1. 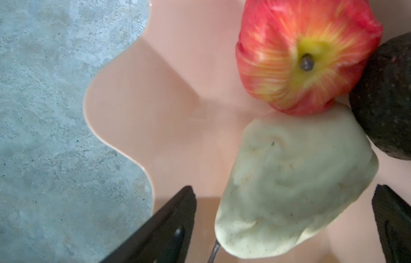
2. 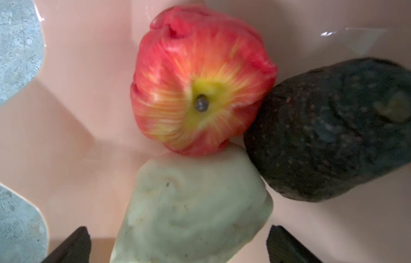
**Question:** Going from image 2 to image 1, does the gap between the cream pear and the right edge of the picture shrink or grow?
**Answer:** Shrink.

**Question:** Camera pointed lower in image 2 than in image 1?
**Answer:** No.

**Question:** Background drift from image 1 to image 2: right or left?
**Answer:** Left.

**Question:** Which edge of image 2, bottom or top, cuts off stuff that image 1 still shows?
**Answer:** Bottom.

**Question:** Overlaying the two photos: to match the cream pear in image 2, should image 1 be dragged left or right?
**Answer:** Left.

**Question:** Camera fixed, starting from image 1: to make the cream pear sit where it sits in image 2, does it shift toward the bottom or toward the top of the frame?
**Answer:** Toward the bottom.

